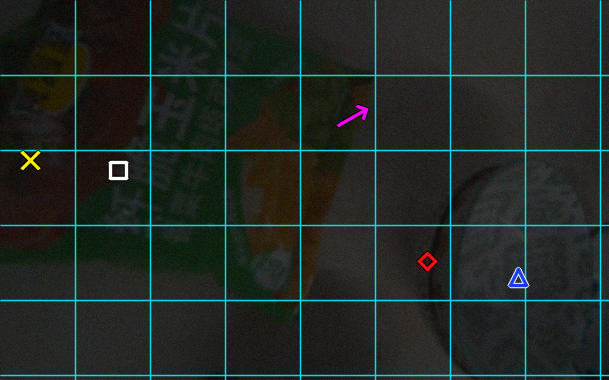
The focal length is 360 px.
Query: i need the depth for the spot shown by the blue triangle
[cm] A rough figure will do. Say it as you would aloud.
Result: twenty-two centimetres
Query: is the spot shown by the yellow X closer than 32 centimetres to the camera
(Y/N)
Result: Y
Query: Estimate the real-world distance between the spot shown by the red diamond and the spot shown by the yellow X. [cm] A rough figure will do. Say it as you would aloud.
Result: sixteen centimetres
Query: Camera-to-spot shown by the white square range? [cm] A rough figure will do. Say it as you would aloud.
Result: fifteen centimetres
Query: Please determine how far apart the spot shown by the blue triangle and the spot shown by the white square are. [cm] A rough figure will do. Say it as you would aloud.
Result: twenty-two centimetres
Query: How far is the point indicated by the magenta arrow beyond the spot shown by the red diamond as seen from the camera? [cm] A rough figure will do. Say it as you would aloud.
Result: five centimetres
